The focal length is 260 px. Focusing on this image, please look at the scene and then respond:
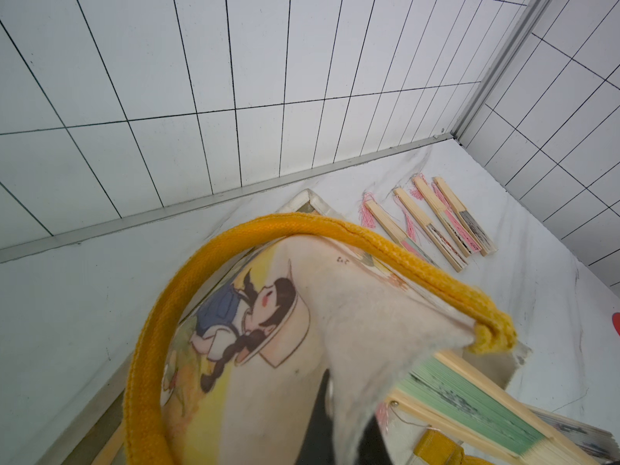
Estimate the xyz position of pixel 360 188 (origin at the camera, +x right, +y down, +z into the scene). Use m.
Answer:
(0.111, -0.086, 0.540)

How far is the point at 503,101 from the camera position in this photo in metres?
0.640

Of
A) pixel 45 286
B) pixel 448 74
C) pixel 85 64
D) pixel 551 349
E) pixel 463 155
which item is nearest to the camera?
pixel 85 64

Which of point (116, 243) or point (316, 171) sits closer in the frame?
point (116, 243)

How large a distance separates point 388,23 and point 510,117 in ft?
1.522

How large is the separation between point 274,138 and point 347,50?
0.176 metres

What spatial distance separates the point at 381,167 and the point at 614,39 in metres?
0.499

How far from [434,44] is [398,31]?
0.366ft

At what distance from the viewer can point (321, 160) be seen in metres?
0.569

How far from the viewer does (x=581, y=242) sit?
0.574m

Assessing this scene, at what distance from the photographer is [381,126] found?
587mm

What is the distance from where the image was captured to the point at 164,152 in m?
0.396

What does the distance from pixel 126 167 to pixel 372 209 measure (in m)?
0.392

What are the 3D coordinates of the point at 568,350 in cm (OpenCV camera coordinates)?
(45.4, 19.5, 40.6)

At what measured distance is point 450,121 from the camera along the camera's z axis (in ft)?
2.377

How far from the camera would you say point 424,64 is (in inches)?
20.14

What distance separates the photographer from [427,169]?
0.618 m

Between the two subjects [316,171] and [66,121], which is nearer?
[66,121]

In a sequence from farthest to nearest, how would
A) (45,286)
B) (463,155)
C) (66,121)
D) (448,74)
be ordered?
(463,155), (448,74), (45,286), (66,121)

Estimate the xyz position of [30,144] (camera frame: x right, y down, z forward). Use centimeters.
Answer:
(-30.0, -8.9, 32.1)

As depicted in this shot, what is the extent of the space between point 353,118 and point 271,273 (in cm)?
47.0

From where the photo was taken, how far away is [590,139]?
51.0cm

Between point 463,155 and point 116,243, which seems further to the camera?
point 463,155
